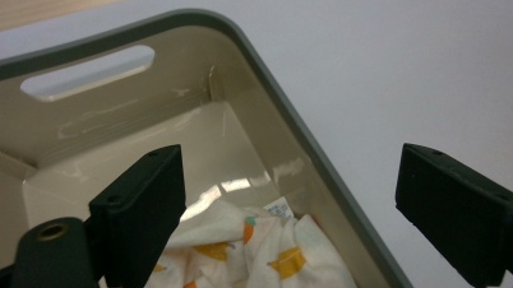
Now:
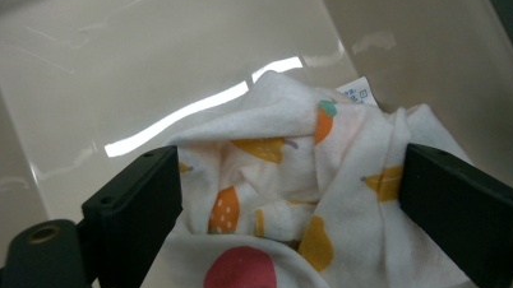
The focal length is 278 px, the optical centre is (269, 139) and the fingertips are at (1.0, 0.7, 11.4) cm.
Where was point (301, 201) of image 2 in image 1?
out of view
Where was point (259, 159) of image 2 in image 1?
[213, 259]
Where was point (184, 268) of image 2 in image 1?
out of view
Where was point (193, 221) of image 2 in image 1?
out of view
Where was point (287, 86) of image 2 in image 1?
[227, 208]
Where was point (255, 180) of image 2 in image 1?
[210, 275]
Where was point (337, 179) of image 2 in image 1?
[253, 266]
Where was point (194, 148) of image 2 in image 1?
[168, 254]
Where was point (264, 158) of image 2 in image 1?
[217, 258]
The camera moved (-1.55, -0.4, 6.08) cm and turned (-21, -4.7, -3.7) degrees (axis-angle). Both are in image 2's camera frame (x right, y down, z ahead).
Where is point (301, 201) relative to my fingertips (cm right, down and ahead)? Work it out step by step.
Match in image 1: out of view, so can't triangulate
Estimated depth ≈ 10.2 cm
Right of the camera = (x - centre x) × depth / focal length = (301 - 269) × 10.2 / 278 = 1.2 cm
Down from the camera = (y - centre y) × depth / focal length = (201 - 139) × 10.2 / 278 = 2.3 cm
Offset = (right, down, depth) - fingertips = (1.2, 2.3, 10.2) - (1.0, 0.7, 11.4) = (0.2, 1.6, -1.2) cm
Would the fingertips close on that exact spot? maybe
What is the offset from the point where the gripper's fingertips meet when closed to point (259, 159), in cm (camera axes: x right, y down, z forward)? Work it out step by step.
Match in image 1: (213, 259)
Lens distortion: small
Without the rotation = (213, 259) rotated by (21, 4.7, 3.7) degrees = (236, 147)
Disparity in x = 236 - 259 = -23 px
Pixels from centre = 236 - 269 = -33 px
Depth = (focal length × move right - pixels from centre × move ahead) / disparity = (278 × (-1.55) - (-33) × 6.08) / (-23) = (-430.9 - (-200.64)) / (-23) = -230.26 / (-23) = 10.0 cm
Right of the camera = (x - centre x) × depth / focal length = (259 - 269) × 10.0 / 278 = -0.4 cm
Down from the camera = (y - centre y) × depth / focal length = (159 - 139) × 10.0 / 278 = 0.7 cm
Offset = (right, down, depth) - fingertips = (-0.4, 0.7, 10.0) - (1.0, 0.7, 11.4) = (-1.4, 0.0, -1.4) cm
Would the fingertips close on that exact spot? yes
